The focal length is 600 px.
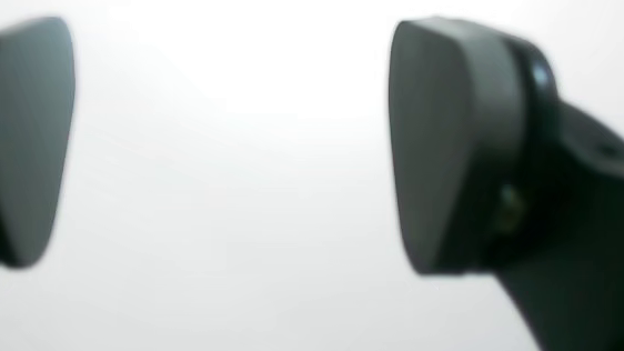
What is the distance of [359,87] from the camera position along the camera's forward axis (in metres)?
0.233

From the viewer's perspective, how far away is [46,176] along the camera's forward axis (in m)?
0.093

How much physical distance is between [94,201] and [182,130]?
42mm

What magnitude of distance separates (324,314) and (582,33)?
0.477 ft

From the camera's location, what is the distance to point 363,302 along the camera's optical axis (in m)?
0.224

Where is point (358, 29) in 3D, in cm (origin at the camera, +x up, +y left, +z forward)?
(5.8, -1.8, 23.6)

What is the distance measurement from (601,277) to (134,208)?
176 millimetres

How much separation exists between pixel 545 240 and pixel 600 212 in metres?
0.010

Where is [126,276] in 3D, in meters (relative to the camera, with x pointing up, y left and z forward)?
(-0.036, 0.068, 0.219)

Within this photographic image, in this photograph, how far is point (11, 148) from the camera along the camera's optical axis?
0.082 meters

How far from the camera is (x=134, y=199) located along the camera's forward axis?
222 millimetres

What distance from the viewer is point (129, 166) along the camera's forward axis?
0.223 meters

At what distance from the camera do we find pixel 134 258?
220mm

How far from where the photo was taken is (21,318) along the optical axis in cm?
21.4

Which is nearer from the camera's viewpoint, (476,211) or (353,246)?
(476,211)

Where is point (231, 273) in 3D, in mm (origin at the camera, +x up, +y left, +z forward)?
(-35, 30, 222)

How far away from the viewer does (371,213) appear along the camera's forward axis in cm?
22.8

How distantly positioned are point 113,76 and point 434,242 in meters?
0.174
